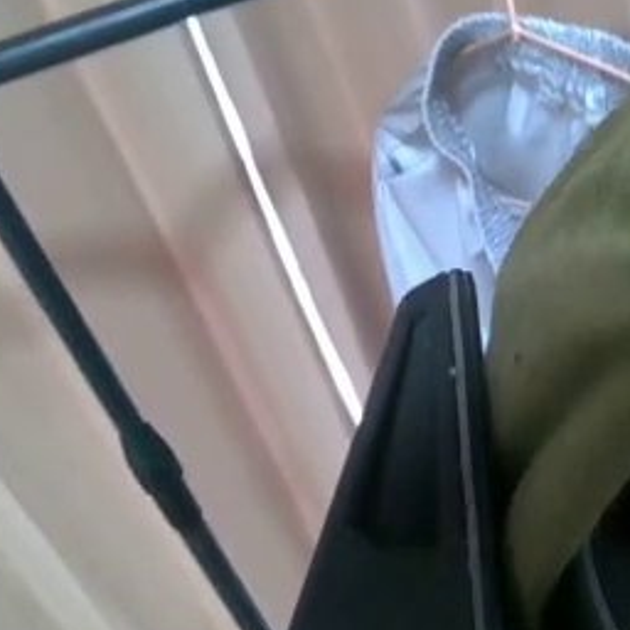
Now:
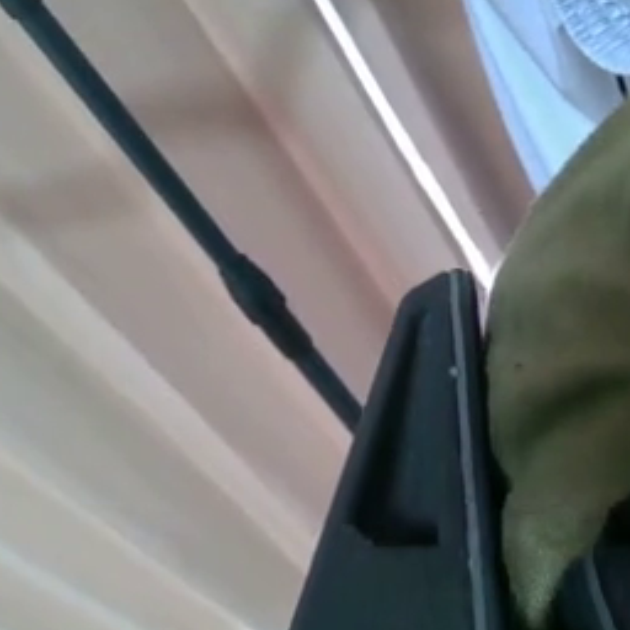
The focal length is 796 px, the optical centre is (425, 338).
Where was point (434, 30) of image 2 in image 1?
[356, 219]
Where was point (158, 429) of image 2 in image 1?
[9, 567]
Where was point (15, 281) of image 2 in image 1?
out of view
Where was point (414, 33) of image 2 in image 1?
[337, 219]
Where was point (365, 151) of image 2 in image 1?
[274, 318]
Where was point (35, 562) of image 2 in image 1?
out of view
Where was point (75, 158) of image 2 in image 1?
out of view
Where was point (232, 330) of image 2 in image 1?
[109, 473]
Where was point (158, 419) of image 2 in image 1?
[11, 557]
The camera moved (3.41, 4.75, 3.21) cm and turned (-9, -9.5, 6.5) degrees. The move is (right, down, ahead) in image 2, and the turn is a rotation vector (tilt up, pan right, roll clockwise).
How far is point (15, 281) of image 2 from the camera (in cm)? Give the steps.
Same point in image 1: out of view, so can't triangulate
Estimated depth ≈ 84.5 cm
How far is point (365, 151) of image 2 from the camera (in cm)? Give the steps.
Same point in image 1: (274, 318)
Lens distortion: small
Without the rotation = (274, 318) rotated by (9, 9.5, -6.5) degrees = (398, 203)
Shift in y = 203 − 151 = 52 px
Pixels from centre = 203 − 338 = -135 px
Depth = (focal length × move down − pixels from centre × move ahead) ÷ shift = (796 × 4.75 − (-135) × 3.21) ÷ 52 = (3781 − (-433.35)) ÷ 52 = 4214.35 ÷ 52 = 81.0 cm
